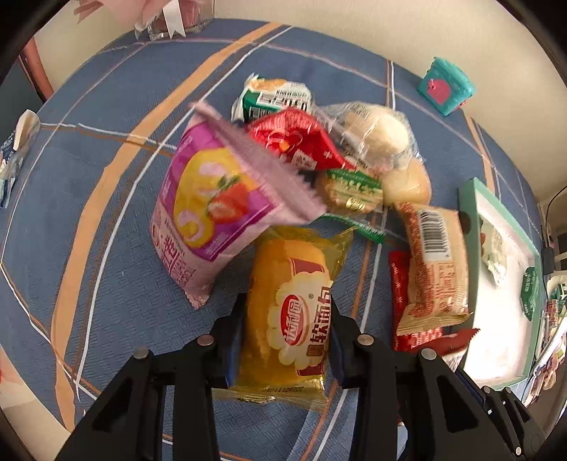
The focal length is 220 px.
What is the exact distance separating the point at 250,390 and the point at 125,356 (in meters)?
0.10

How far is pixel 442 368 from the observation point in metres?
0.05

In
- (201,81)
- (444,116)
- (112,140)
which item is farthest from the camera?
(444,116)

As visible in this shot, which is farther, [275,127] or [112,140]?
[112,140]

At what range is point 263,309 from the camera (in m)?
0.09

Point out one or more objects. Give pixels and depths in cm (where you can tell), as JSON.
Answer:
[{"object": "yellow soft-bread packet", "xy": [292, 312], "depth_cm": 8.2}, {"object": "blue plaid tablecloth", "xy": [89, 199]}]

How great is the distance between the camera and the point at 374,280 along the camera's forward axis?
15.0cm

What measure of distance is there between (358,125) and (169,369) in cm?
17.1

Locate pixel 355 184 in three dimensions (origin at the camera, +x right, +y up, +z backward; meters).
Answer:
(0.053, 0.043, -0.146)

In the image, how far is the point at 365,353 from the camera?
0.07 meters

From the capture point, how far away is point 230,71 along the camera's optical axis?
188mm

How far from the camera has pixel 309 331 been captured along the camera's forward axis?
0.08 metres

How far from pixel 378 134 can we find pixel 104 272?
223 millimetres

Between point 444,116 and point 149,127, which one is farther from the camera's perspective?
point 444,116

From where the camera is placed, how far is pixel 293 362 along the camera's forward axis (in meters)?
0.08

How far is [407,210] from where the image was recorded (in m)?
0.14

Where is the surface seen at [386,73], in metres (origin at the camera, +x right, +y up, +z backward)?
(0.165, 0.270, -0.238)

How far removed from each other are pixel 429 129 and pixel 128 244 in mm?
352
